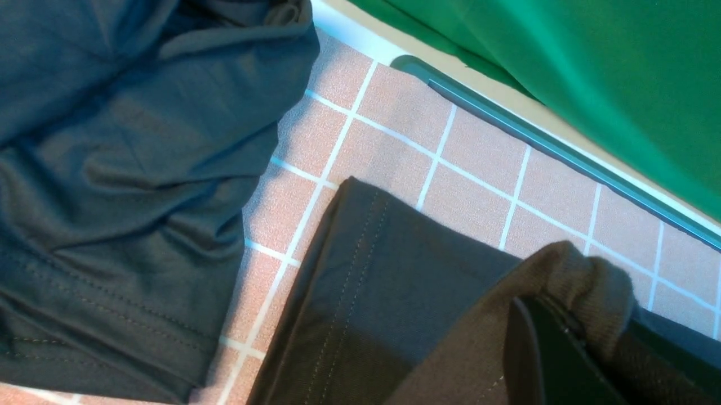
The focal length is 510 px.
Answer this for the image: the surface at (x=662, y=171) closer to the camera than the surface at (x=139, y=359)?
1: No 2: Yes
1: No

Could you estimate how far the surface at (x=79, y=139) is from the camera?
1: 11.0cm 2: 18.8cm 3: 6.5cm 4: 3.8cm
2: 18.8cm

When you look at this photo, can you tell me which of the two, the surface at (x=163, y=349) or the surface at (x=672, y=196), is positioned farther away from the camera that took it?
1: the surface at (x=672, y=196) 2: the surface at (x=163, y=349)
1: the surface at (x=672, y=196)

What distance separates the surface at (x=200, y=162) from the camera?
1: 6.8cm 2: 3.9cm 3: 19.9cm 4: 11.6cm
3: 19.9cm

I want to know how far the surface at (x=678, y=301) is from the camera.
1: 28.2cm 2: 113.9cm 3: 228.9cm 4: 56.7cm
1: 28.2cm

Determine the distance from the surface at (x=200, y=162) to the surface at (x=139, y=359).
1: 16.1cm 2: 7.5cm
2: 7.5cm

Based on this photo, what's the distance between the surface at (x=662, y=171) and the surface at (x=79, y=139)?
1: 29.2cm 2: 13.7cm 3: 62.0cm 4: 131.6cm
1: 29.2cm

